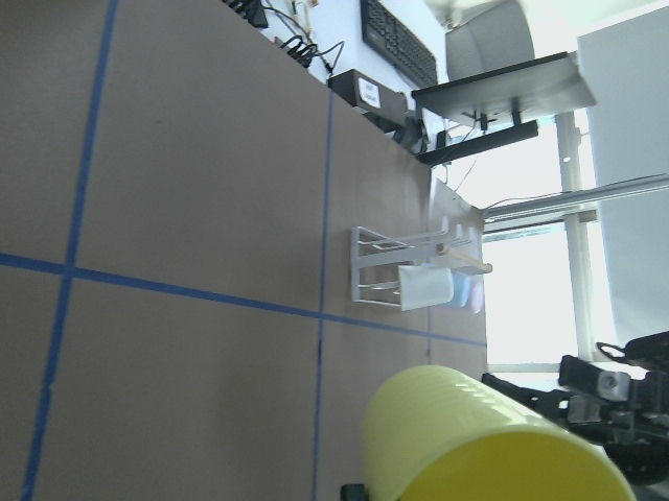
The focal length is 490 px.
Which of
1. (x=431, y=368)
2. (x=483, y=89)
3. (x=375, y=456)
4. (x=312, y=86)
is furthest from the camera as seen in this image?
(x=483, y=89)

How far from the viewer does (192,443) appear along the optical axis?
1.752 ft

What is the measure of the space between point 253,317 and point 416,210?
57.9 centimetres

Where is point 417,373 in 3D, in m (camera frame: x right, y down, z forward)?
(0.042, 0.061, 0.246)

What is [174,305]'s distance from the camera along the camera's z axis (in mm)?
537

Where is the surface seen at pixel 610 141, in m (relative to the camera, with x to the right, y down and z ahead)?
(1.397, -0.568, 2.455)

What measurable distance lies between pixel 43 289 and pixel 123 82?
0.237 m

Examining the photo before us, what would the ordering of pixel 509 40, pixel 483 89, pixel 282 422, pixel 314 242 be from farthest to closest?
pixel 509 40, pixel 483 89, pixel 314 242, pixel 282 422

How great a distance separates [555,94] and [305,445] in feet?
3.064

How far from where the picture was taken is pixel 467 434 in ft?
0.574

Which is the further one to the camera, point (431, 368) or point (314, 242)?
point (314, 242)

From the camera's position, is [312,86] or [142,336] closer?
[142,336]

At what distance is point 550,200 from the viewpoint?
53.27 inches

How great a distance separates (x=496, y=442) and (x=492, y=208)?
130.8 centimetres

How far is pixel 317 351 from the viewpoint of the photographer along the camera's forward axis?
73.7 centimetres

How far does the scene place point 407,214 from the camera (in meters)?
1.059

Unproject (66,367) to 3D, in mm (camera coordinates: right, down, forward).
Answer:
(-241, 103, 435)

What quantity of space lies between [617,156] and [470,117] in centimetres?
160.7

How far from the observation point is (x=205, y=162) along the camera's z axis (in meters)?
0.601

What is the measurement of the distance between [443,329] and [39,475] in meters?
0.893

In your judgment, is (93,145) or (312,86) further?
(312,86)

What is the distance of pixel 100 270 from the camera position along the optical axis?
0.473 m

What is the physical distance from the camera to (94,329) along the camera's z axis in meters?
0.461
